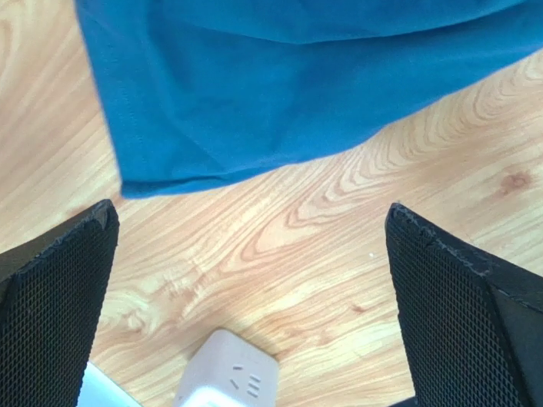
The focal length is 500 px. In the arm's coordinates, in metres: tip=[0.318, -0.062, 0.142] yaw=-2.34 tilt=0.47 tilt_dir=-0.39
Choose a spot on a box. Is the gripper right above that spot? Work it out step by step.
Box: pixel (228, 385)
Spot straight below the gripper: (299, 78)
Gap right in the picture ≈ -0.031 m
Gap up in the picture ≈ -0.196 m
Picture right, in the arm's axes = (cos(yaw), sin(yaw)) = (cos(-2.34), sin(-2.34)) = (-0.696, -0.718)
Picture up, in the arm's axes = (-sin(yaw), cos(yaw)) = (0.718, -0.696)
Move = gap right × picture right + gap up × picture up = -0.031 × (-0.696, -0.718) + (-0.196) × (0.718, -0.696) = (-0.119, 0.159) m
Target = tip + move = (0.318, -0.062) + (-0.119, 0.159) = (0.199, 0.097) m
Distance to move = √((-0.119)² + 0.159²) = 0.199 m
Lined up (within 0.02 m)? 0.199 ≥ 0.02, so no
